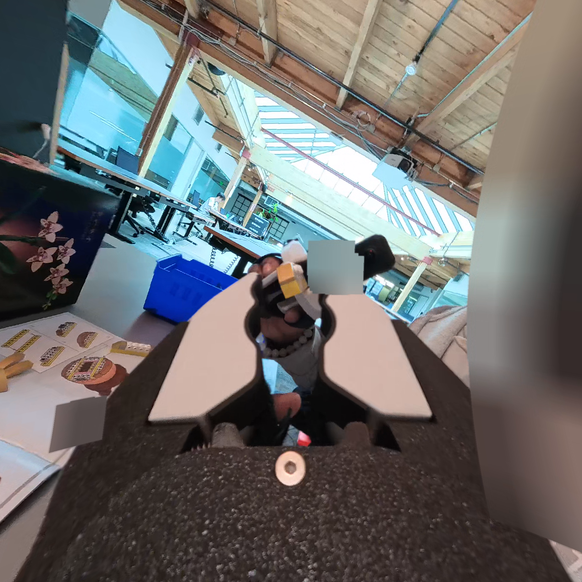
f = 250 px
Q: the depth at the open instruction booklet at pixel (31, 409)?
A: 23.4 cm
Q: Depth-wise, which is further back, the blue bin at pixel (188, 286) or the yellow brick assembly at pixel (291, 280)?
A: the blue bin
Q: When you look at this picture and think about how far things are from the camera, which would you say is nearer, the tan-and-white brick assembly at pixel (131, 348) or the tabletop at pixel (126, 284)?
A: the tan-and-white brick assembly
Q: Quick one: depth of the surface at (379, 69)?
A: 325.4 cm
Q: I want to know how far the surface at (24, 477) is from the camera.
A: 18.4 cm
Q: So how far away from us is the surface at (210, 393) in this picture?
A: 6.8 cm
